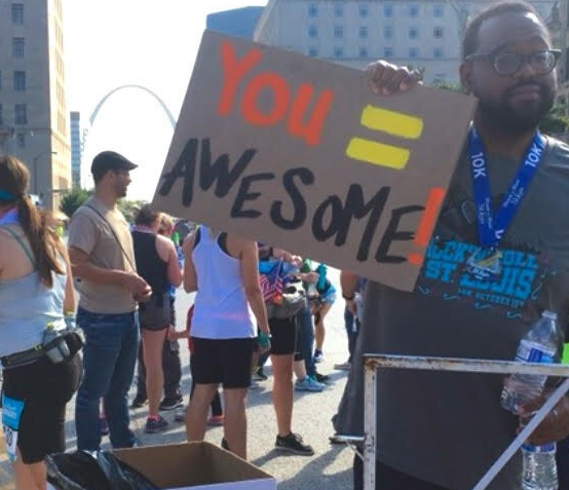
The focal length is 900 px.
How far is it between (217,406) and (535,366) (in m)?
5.29

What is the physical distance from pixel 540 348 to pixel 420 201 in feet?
1.54

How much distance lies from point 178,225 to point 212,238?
17275 mm

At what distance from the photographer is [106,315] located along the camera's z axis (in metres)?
5.31

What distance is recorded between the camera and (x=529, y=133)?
2279 mm

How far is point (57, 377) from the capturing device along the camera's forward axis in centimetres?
393

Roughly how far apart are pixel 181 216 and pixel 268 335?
323 centimetres

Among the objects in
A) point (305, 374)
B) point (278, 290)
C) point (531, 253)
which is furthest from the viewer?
point (305, 374)

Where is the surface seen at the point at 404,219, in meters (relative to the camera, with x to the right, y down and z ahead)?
(0.30, -0.07, 2.28)

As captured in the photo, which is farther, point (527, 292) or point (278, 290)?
point (278, 290)

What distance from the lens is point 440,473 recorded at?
222 cm

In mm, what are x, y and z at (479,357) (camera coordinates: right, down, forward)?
(482, 280, 2210)

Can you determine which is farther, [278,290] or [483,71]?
[278,290]

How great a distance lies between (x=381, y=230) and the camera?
7.56 feet

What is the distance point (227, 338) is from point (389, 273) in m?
3.03

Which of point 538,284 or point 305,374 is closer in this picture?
point 538,284

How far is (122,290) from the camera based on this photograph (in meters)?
5.36

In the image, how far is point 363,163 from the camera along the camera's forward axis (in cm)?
235

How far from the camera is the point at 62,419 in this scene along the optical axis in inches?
156

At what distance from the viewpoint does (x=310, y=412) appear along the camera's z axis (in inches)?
292

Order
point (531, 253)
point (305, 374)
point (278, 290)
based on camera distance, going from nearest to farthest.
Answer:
point (531, 253), point (278, 290), point (305, 374)

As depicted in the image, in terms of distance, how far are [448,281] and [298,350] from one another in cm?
615

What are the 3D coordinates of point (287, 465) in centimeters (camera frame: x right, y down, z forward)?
(2, 145, 589)
